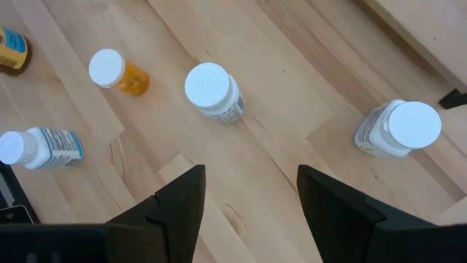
Which edge should a side-to-side scan start from, right or left, if the white-capped white bottle at (213,92) is meant to come after the white cap at (107,61)? -> left
Suppose the white-capped white bottle at (213,92) is to be moved into the small white-capped bottle at (39,148)'s column of the photo. Is the needed shift toward the right? -> no
If you cropped rows off the bottom of the photo one at a time, which of the small white-capped bottle at (39,148) or the white cap at (107,61) would disappear first? -> the small white-capped bottle
In a right-to-left scan of the image, is the small white-capped bottle at (39,148) met before or after the midpoint? -> after
Which side of the frame should the arm head for if it wants to avoid the orange bottle at (114,73): right or left? -> right
Looking at a transparency of this image from the side where it reads correctly, is the orange bottle at (114,73) to the right or left? -> left
